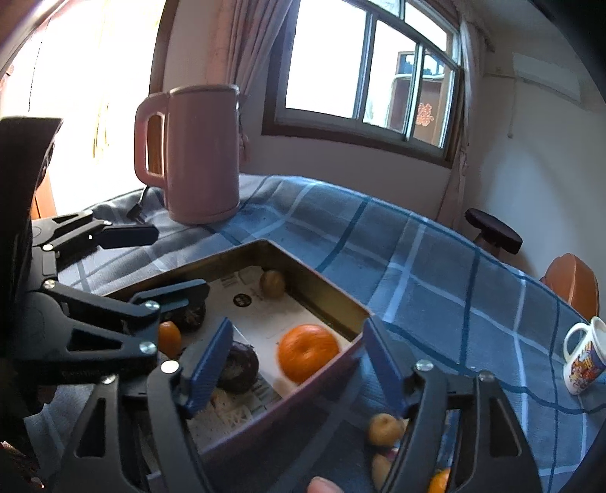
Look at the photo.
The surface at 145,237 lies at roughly 16.3 cm from the camera.
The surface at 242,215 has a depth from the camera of 38.4 cm.
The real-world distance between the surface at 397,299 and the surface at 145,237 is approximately 26.4 cm.
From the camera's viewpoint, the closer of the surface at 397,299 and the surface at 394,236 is the surface at 397,299.
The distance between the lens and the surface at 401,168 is 151.2 cm.
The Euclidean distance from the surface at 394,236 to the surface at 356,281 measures 10.7 cm.
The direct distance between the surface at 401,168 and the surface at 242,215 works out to 155.2 cm.
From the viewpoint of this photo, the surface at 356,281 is 27.8 cm away.
